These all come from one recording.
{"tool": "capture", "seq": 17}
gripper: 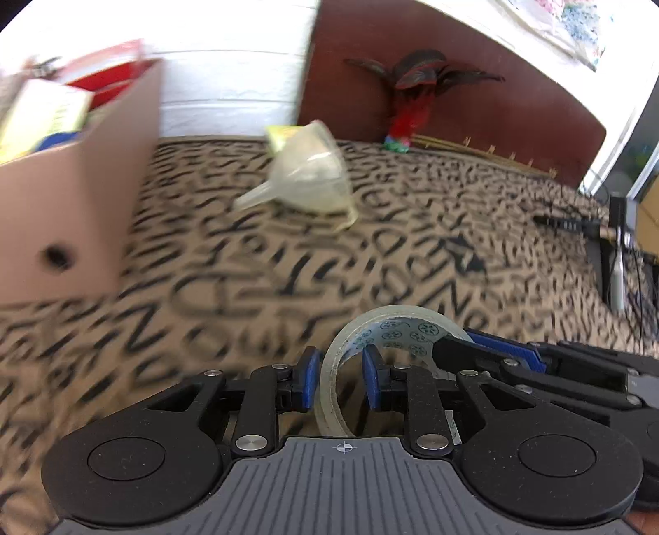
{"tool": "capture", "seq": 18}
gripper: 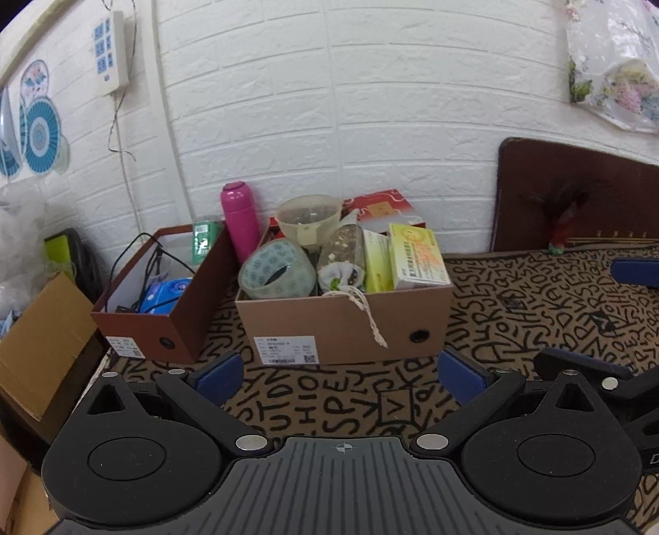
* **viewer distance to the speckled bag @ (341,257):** 385 millimetres
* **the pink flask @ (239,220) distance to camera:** 560 millimetres
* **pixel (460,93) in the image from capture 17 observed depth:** 439 millimetres
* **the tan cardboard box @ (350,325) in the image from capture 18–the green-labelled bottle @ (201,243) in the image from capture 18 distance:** 349 millimetres
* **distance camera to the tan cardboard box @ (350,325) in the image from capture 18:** 377 millimetres
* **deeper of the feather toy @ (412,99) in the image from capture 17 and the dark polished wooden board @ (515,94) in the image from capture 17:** the dark polished wooden board
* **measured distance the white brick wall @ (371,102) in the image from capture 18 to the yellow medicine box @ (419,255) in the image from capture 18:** 314 millimetres
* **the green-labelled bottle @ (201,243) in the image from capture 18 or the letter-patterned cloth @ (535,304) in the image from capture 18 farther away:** the green-labelled bottle
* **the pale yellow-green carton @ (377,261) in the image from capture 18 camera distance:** 402 millimetres
